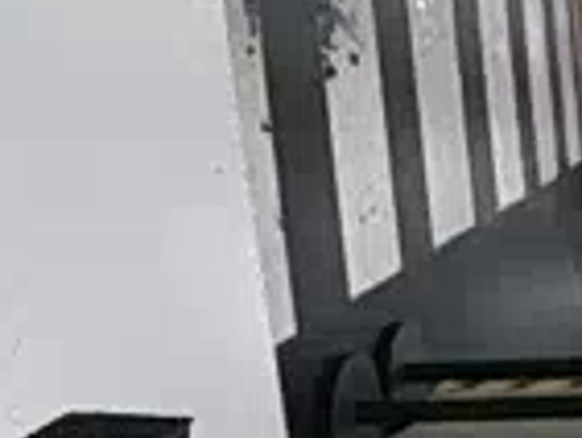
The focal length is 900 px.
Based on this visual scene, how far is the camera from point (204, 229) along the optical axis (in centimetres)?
57.7

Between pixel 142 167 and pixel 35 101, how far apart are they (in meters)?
0.081

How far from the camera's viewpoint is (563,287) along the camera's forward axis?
534.3cm

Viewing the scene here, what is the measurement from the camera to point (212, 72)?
1.935 feet

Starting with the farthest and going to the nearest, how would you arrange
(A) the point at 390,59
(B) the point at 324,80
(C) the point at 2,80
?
1. (A) the point at 390,59
2. (B) the point at 324,80
3. (C) the point at 2,80

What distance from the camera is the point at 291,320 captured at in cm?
226.7

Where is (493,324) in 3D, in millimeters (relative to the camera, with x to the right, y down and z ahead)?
(882, 466, 3884)

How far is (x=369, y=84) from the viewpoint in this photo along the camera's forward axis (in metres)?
2.782

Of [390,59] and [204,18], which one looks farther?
[390,59]

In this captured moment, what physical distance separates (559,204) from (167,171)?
5.048 meters

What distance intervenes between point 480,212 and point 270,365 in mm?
3271

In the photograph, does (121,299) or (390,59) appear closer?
(121,299)

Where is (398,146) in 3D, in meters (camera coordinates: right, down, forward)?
(0.356, -0.238, 2.969)

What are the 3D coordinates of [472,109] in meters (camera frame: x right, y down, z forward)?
(0.766, -0.464, 3.748)

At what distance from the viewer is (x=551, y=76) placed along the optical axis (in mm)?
5347

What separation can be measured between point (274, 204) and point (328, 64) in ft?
1.695

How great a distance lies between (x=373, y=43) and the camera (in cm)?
282.2

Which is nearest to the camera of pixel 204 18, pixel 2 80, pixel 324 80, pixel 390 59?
pixel 2 80

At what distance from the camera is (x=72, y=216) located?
48.0cm

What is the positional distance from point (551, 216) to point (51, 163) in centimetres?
491.9

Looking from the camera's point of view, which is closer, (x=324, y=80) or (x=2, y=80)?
(x=2, y=80)

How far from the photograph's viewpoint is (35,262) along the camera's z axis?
457 mm

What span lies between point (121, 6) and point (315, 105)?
6.383ft
